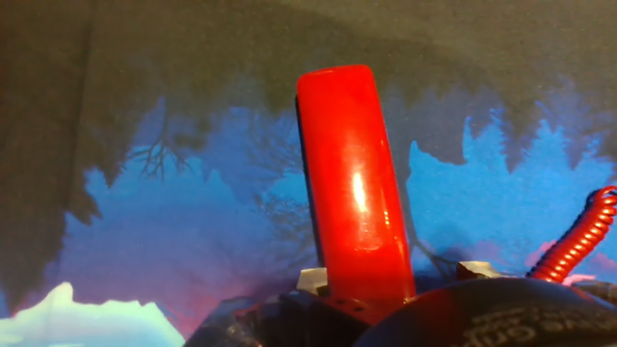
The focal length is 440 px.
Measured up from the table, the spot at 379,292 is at 4.0 cm.
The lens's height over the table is 28.1 cm.
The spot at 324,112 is 3.3 cm above the table.
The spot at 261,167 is 0.0 cm above the table.
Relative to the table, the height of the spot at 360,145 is 3.6 cm.
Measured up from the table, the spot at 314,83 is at 2.9 cm.
